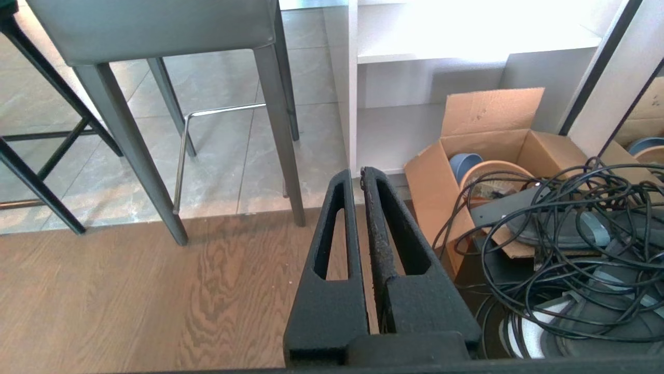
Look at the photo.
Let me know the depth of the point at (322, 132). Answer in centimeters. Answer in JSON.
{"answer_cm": 129.5}

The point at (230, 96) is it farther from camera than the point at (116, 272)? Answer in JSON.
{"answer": true}

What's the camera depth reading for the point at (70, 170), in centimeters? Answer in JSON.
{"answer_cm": 119.9}

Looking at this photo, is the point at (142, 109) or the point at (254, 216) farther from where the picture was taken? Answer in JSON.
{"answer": "point at (142, 109)"}

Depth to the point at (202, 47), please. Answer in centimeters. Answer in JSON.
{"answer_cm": 60.4}

